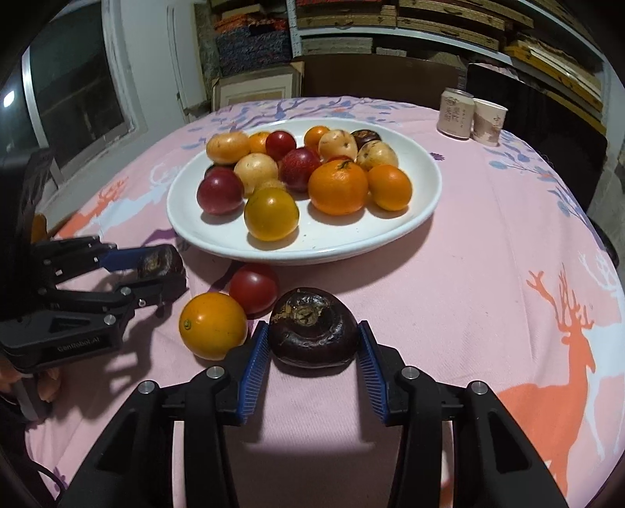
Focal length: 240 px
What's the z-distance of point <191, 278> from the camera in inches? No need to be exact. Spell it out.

Seven inches

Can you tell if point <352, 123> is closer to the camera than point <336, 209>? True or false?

False

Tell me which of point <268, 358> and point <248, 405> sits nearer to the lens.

Point <248, 405>

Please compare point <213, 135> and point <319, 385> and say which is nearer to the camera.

Point <319, 385>

